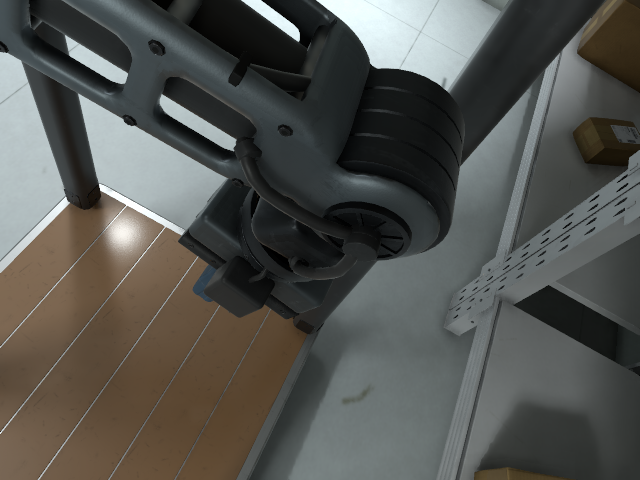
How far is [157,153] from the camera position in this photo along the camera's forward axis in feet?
3.946

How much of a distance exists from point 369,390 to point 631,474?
0.517 meters

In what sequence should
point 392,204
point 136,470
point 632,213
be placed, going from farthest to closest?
point 136,470 → point 632,213 → point 392,204

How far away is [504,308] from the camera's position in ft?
3.237

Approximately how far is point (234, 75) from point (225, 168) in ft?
0.169

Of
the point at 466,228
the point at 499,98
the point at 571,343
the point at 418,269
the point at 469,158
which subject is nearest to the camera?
the point at 499,98

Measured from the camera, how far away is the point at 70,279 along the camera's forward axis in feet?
2.825

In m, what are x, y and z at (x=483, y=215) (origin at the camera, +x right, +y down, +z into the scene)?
(0.491, -0.074, 1.412)

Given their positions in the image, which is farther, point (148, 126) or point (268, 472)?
point (268, 472)

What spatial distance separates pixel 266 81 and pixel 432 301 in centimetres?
112.3

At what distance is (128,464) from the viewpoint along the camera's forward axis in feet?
2.466

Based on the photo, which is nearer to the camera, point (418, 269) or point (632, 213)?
point (632, 213)

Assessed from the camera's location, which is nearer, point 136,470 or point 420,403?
point 136,470

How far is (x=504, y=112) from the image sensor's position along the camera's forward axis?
0.400 m

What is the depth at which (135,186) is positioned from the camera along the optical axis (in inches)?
44.96

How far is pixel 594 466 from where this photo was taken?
873 mm

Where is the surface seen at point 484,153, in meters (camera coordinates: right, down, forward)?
(0.540, -0.284, 1.544)

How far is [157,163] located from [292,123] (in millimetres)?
1107

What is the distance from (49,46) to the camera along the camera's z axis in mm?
175

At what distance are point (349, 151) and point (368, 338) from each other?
980 millimetres

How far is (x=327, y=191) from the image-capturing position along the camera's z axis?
192mm

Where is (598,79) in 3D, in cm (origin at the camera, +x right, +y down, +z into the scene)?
(89.6, -51.7, 151.4)

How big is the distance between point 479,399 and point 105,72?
4.019 feet
